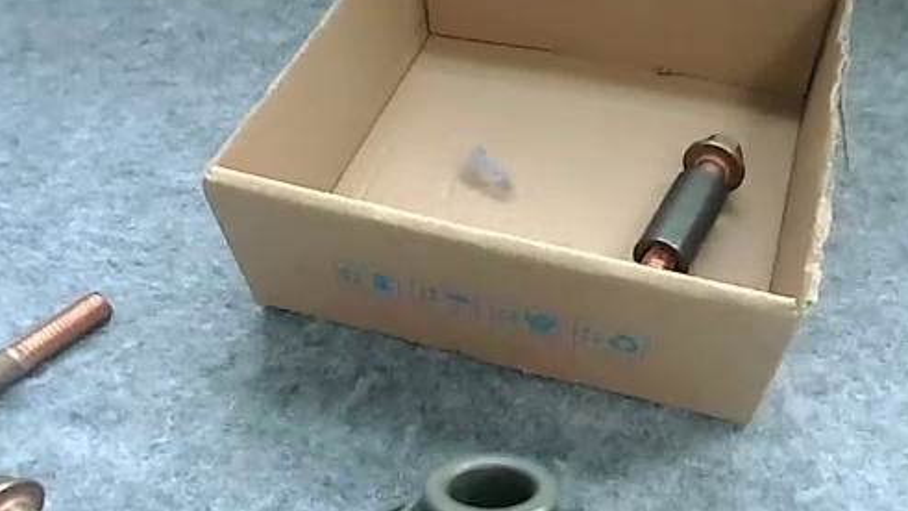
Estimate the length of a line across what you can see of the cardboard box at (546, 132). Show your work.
Physical size: about 15.8 cm
Endpoints: (283, 69), (829, 200)
Size in pixels = sqrt((829 - 283)^2 + (200 - 69)^2) = 561 px
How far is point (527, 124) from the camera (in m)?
0.301
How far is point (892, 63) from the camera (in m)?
0.321
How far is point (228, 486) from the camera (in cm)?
22.3
